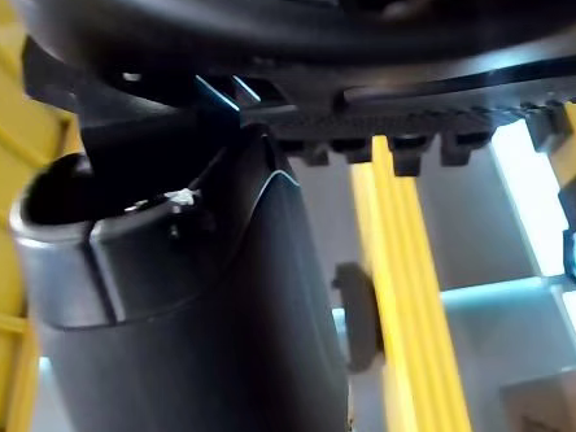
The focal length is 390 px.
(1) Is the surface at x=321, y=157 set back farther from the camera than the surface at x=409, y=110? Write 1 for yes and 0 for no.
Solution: 1
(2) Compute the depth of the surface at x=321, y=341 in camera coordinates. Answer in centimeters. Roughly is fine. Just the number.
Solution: 8
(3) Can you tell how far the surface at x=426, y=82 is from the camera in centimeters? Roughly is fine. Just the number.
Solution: 6
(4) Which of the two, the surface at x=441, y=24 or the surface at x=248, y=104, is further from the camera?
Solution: surface at x=248, y=104
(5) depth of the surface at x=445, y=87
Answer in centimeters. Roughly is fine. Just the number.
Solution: 6
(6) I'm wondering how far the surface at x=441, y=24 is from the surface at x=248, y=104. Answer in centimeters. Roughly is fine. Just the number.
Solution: 4
